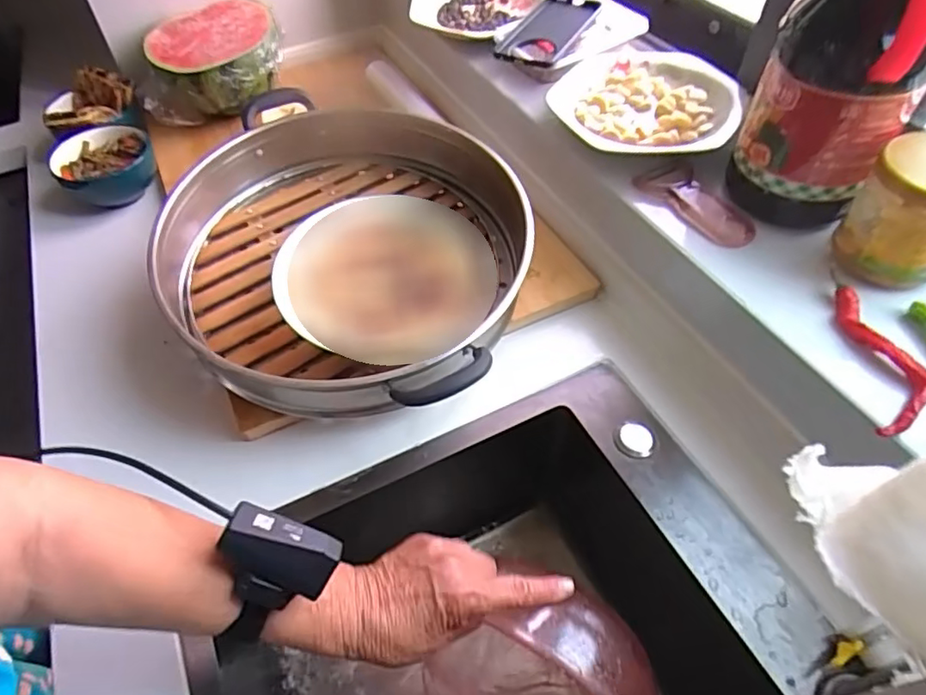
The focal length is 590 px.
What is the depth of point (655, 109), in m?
0.623
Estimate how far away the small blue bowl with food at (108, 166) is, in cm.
77.3
